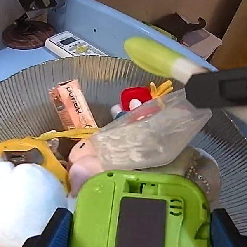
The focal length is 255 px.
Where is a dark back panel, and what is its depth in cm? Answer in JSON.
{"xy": [139, 235], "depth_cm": 10.4}
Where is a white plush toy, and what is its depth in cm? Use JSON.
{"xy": [19, 196], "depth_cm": 12.7}
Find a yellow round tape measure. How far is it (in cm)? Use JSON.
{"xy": [19, 153], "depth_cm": 19.1}
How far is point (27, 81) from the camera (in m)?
0.222
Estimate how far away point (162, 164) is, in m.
0.157
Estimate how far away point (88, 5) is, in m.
0.339
